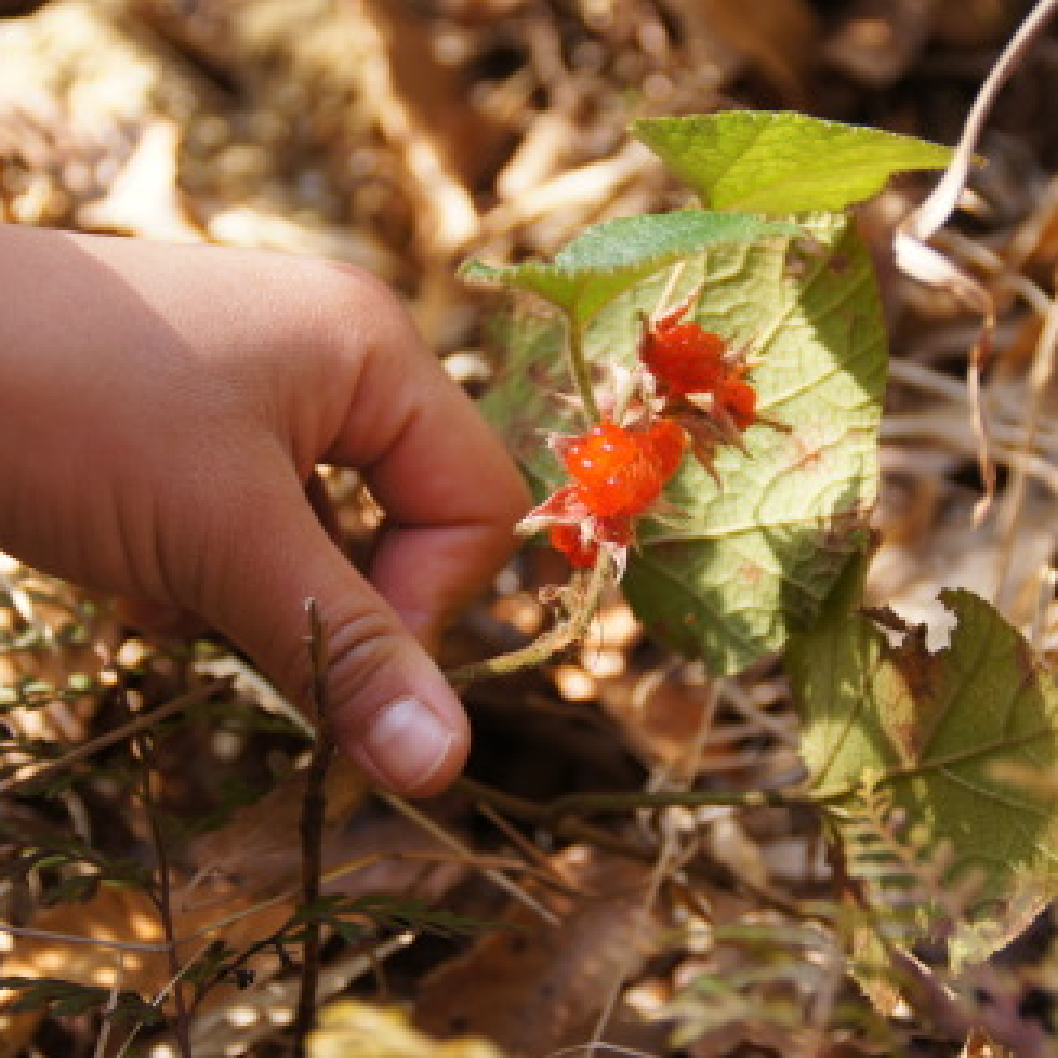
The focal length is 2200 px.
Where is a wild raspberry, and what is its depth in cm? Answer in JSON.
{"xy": [621, 465], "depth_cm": 20.7}
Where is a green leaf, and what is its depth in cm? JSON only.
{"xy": [780, 478], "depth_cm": 24.7}
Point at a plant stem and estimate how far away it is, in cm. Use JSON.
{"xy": [313, 832], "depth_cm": 22.2}
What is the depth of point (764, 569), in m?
0.25
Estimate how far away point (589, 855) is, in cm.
26.4
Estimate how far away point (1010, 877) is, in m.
0.22
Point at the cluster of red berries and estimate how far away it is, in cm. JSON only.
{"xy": [647, 439], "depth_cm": 21.1}
